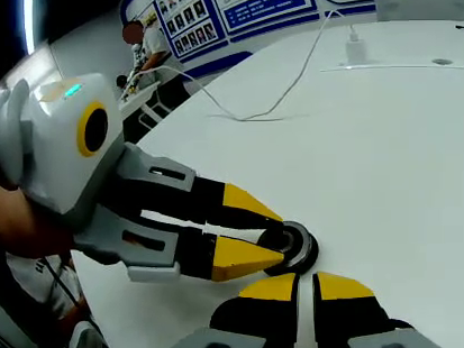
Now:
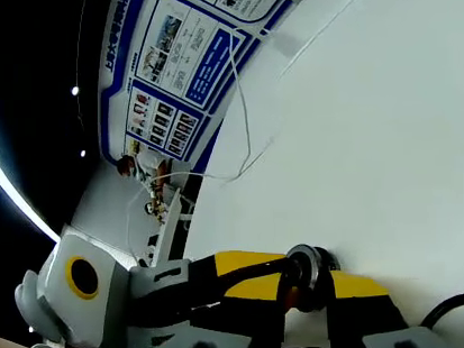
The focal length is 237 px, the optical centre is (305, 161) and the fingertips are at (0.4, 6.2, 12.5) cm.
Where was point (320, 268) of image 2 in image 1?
[308, 252]
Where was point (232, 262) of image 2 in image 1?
[238, 199]
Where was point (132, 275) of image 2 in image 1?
[126, 151]
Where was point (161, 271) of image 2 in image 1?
[160, 165]
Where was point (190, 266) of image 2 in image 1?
[195, 179]
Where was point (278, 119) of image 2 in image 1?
[314, 106]
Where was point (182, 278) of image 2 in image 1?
[184, 187]
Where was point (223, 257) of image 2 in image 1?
[231, 190]
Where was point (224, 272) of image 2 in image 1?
[229, 204]
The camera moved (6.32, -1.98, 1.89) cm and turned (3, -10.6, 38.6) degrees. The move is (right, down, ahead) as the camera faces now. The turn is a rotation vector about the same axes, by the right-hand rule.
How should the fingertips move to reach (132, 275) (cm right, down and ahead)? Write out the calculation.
In image 1: (126, 151)
Lens distortion: too large to triangulate
Estimated depth ≈ 13.4 cm
Right of the camera ≈ -13.7 cm
Down from the camera ≈ 9.0 cm
From the fingertips = (right, down, depth) - fingertips = (-13.7, 9.0, 13.4) - (0.4, 6.2, 12.5) = (-14.1, 2.8, 0.9) cm
If I closed now, would that point be between the fingertips? no
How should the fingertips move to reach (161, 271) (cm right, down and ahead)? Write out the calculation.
In image 1: (160, 165)
Lens distortion: too large to triangulate
Estimated depth ≈ 14.0 cm
Right of the camera ≈ -10.8 cm
Down from the camera ≈ 8.2 cm
From the fingertips = (right, down, depth) - fingertips = (-10.8, 8.2, 14.0) - (0.4, 6.2, 12.5) = (-11.2, 2.0, 1.5) cm
If I closed now, would that point be between the fingertips? no
